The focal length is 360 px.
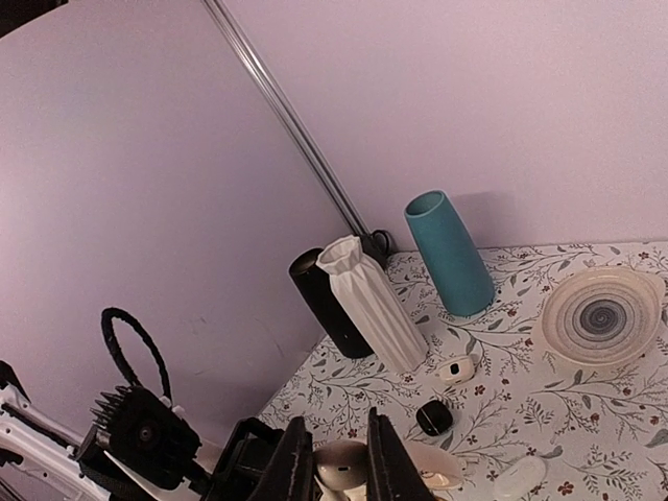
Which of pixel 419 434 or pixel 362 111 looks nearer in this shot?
pixel 419 434

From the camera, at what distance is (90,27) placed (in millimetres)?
512

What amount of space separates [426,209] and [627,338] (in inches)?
14.32

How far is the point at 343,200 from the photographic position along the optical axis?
890 mm

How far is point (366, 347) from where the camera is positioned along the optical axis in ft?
2.071

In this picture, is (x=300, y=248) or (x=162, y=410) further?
(x=300, y=248)

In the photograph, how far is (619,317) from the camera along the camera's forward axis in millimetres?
381

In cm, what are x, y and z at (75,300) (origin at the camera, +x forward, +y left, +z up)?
(51.9, 46.7, -9.3)

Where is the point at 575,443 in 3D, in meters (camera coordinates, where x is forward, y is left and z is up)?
(0.304, -0.278, -0.225)

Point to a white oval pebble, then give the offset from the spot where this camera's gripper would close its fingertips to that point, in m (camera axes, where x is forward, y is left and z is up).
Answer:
(519, 478), offset (0.203, -0.200, -0.199)

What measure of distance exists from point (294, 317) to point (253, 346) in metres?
0.123

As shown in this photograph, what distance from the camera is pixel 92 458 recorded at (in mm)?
177

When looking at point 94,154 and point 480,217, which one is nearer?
point 94,154

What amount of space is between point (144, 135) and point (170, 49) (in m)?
0.209

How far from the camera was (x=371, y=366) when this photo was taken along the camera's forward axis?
2.028 ft

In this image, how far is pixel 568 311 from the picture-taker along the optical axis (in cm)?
44.9

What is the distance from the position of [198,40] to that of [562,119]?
2.447ft

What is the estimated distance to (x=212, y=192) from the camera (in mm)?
701

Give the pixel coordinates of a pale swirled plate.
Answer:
(603, 313)
